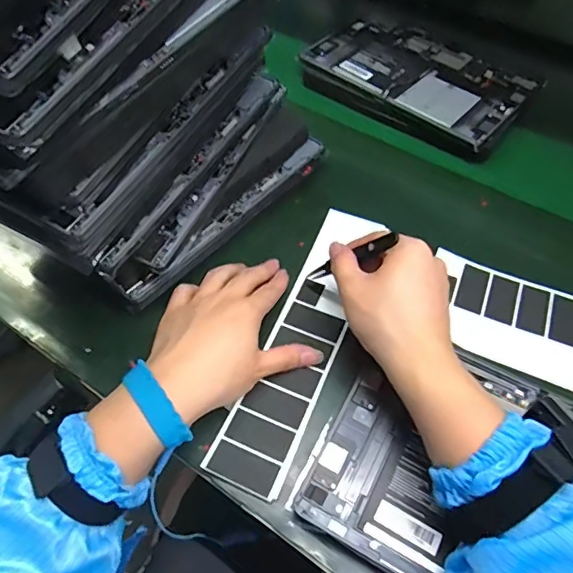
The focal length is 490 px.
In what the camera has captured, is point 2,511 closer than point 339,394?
Yes

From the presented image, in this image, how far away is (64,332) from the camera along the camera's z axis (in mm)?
428

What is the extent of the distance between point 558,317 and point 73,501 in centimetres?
40.1

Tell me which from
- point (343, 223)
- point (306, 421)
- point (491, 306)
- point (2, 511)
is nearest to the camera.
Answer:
point (2, 511)

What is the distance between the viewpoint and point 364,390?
1.237 ft

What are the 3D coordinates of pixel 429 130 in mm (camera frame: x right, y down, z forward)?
(160, -174, 554)

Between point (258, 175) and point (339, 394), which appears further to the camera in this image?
point (258, 175)

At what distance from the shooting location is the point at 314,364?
1.329 ft

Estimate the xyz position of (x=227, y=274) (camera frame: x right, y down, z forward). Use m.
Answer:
(-0.049, -0.010, 0.413)

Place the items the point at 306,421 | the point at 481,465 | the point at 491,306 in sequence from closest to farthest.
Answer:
the point at 481,465 → the point at 306,421 → the point at 491,306

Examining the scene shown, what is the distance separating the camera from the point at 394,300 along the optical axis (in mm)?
322

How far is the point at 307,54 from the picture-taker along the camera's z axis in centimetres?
61.6

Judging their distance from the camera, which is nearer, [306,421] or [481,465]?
[481,465]

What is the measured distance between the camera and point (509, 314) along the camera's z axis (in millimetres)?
431

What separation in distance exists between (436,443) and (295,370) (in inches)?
5.51

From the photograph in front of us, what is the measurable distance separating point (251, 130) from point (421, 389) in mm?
305

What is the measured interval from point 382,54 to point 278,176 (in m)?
0.256

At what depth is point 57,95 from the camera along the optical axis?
268 millimetres

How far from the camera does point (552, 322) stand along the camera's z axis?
16.71 inches

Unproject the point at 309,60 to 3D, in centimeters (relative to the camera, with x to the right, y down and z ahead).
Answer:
(2.8, -28.0, 61.2)

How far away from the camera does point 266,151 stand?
47.7cm

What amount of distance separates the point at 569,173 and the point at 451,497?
42.2cm

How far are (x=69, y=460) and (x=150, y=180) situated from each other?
205 millimetres
